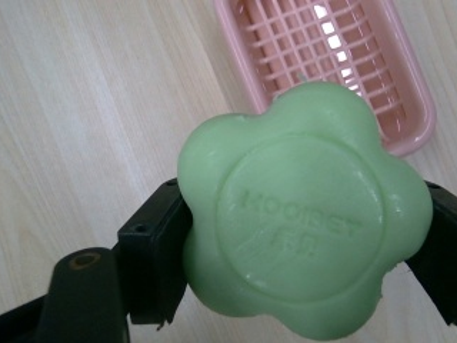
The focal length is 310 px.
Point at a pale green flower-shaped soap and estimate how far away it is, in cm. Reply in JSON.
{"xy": [310, 205], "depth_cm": 6.8}
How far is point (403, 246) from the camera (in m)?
0.070
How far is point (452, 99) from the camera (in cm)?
18.5
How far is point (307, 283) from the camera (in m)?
0.070
